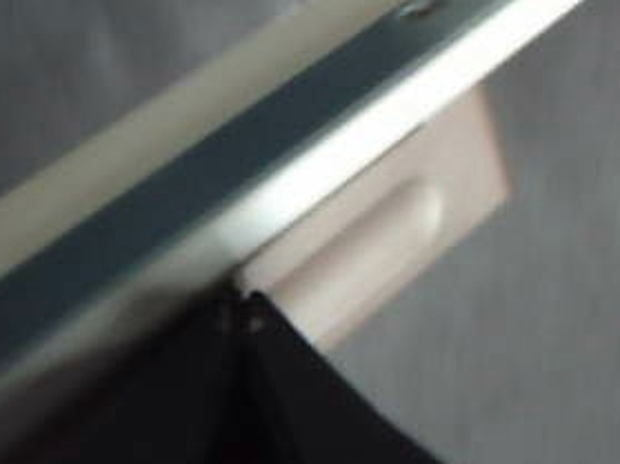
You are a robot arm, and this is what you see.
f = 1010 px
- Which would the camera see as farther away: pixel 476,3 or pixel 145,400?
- Pixel 476,3
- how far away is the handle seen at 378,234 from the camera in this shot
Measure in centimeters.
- Roughly 15.4 centimetres
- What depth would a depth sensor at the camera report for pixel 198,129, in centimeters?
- Roughly 14.9 centimetres
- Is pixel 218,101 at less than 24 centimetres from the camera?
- Yes
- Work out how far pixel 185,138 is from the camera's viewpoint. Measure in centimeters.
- Roughly 14.8 centimetres
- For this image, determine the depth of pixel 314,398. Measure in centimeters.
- Roughly 10.2 centimetres
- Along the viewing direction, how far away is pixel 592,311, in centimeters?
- Roughly 33.9 centimetres
